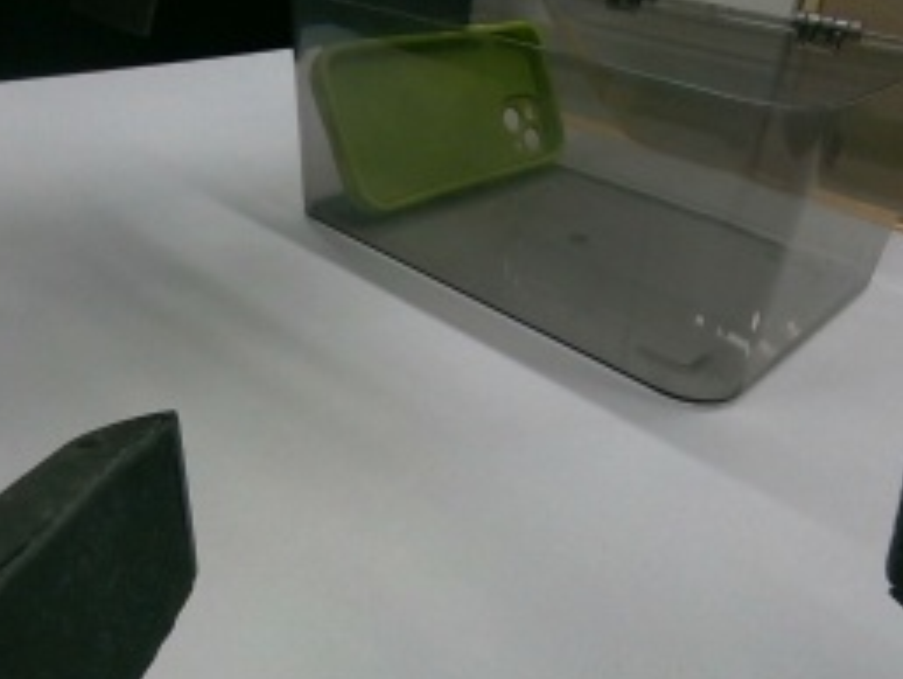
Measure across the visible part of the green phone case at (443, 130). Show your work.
Real size ≈ 5.6 cm
Edge pixels: (417, 36), (461, 191)
Size in pixels = √((461 - 417)² + (191 - 36)²) = 161 px
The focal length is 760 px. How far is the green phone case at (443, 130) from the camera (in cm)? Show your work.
Distance from the camera = focal length · real size / size in pixels = 760 · 5.6 / 161 = 26.4 cm
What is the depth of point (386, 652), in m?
0.17
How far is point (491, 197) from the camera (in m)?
0.28
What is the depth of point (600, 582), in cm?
19.2
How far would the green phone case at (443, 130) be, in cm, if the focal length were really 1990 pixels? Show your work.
Distance from the camera = focal length · real size / size in pixels = 1990 · 5.6 / 161 = 69.2 cm
